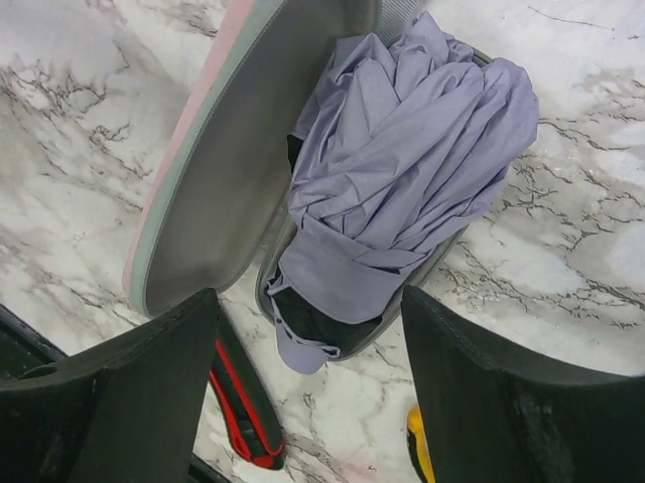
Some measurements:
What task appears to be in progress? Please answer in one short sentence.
The gripper appears to be packing fabric into an open case or removing it.
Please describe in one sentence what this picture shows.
Bunched greyish-purple fabric lies in an open case on a marble-patterned surface, with a red and black object and a partly visible yellow and black object nearby and two dark gripper fingers in the foreground.
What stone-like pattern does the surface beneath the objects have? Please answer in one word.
Marble
How far is the point at pixel column 403, row 171 from my fingertips? Measure in cm. Digits only.
5.8
